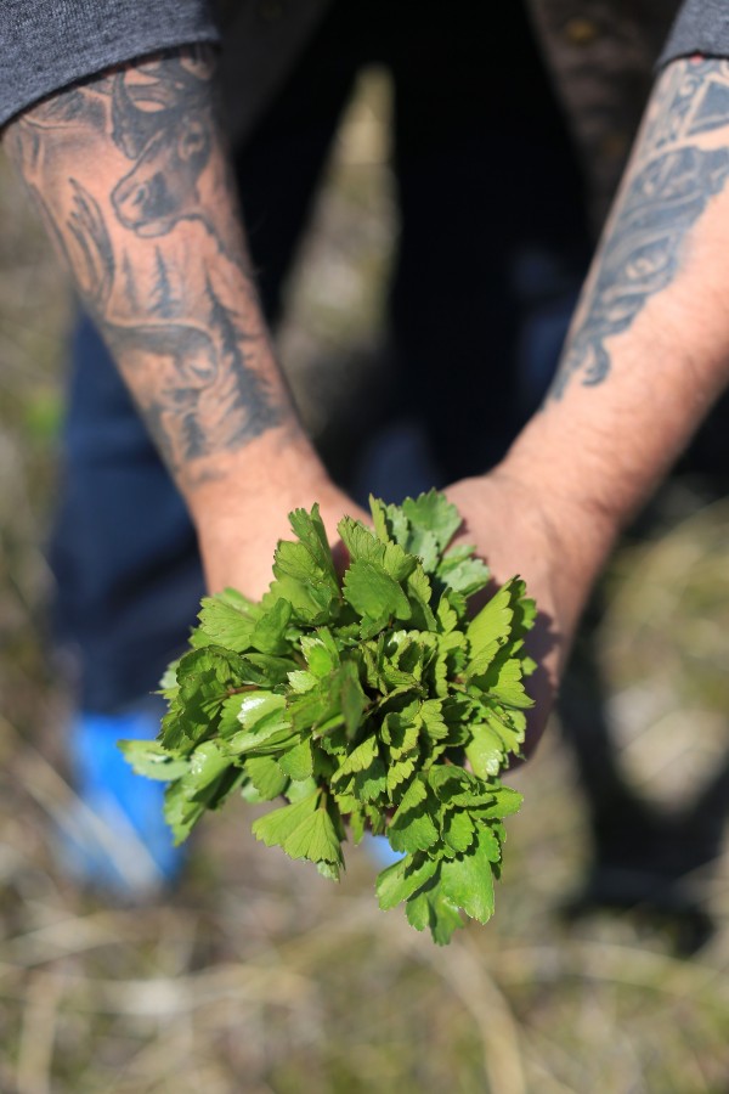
* **breadth of the bunch of leafy greens at (359,706):** 0.19 meters.
* **the bunch of leafy greens at (359,706) vs the blue boot at (118,808) nearer camera:** The bunch of leafy greens.
